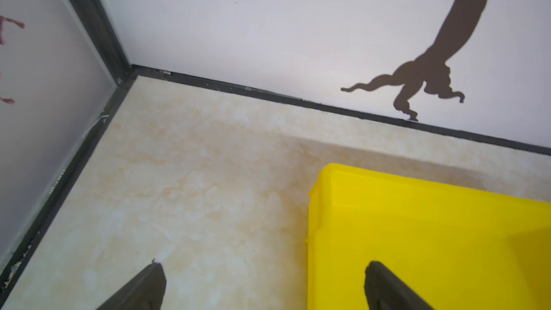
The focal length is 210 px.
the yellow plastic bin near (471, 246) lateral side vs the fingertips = Right.
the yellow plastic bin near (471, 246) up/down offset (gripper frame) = Down by 18.0 centimeters.
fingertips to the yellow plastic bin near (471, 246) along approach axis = 17.4 centimeters.
